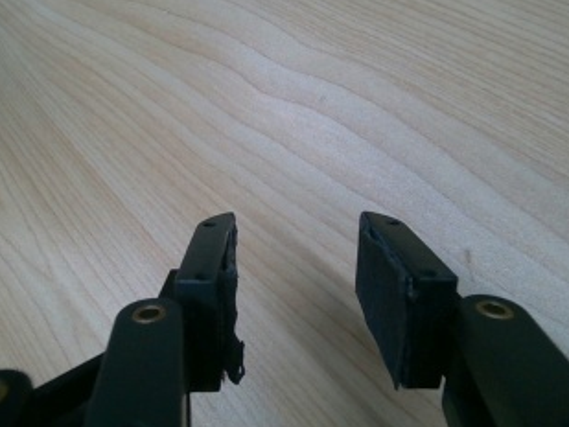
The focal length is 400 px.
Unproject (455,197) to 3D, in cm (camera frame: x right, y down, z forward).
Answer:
(5.5, -0.5, 13.1)

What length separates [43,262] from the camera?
0.146 metres

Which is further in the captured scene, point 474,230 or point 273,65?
point 273,65

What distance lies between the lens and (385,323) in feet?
0.265

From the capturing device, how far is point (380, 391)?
0.114 meters

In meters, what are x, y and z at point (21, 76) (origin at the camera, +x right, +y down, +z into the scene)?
(-0.127, -0.066, 0.186)

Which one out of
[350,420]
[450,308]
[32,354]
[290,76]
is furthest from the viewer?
[290,76]

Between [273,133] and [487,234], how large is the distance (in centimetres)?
8.0

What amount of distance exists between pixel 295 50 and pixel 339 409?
133mm

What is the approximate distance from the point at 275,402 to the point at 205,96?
0.385 ft

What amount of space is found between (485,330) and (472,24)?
0.135m

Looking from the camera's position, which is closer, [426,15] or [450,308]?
[450,308]

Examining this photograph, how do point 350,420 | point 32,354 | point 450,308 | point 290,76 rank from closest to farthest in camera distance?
1. point 450,308
2. point 350,420
3. point 32,354
4. point 290,76

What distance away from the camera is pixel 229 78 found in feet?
0.542

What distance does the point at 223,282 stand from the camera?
0.074 metres

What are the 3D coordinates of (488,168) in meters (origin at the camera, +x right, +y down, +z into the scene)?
(0.066, -0.015, 0.133)

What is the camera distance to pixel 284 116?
0.153 meters

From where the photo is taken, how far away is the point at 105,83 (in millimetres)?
175

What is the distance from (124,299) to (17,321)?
0.042m

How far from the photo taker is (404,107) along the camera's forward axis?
0.482 feet

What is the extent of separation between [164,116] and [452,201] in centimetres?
11.4

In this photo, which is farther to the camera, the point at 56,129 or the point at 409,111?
the point at 56,129

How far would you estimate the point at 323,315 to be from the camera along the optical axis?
0.124 metres
